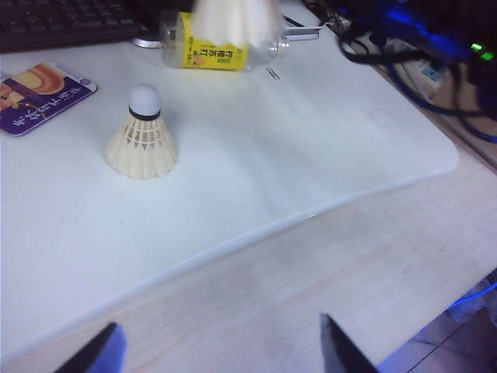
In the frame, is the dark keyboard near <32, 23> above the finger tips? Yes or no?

Yes.

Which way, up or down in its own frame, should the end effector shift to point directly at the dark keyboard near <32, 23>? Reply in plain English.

For pointing at the dark keyboard near <32, 23>, the required vertical shift in the end effector's frame is up.

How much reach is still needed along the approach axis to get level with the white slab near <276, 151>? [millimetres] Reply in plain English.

Depth-wise, along the approach, the white slab near <276, 151> lies in front of the fingers by 317 millimetres.

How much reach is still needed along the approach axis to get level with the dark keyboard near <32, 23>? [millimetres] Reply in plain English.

Depth-wise, along the approach, the dark keyboard near <32, 23> lies in front of the fingers by 371 millimetres.

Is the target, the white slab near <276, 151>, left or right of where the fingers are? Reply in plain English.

Compared with the jaws, the white slab near <276, 151> is off to the right.

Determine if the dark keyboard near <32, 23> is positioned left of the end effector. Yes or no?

yes

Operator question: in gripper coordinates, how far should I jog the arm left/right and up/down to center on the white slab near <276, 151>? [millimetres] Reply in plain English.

To line the gripper up with the white slab near <276, 151> in its own frame, it should move 32 millimetres right and 84 millimetres down.

